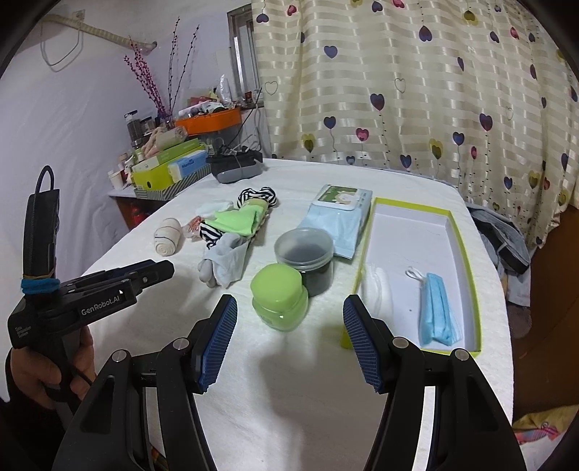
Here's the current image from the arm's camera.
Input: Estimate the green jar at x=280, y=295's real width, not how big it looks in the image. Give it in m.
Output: 0.056 m
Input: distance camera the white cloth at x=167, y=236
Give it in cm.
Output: 35.0 cm
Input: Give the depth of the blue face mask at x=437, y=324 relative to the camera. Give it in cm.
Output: 17.1 cm
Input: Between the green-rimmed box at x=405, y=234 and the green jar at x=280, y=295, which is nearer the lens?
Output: the green jar
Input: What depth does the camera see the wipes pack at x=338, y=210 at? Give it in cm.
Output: 29.8 cm
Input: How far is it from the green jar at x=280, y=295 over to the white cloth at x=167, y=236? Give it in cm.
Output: 25.7 cm
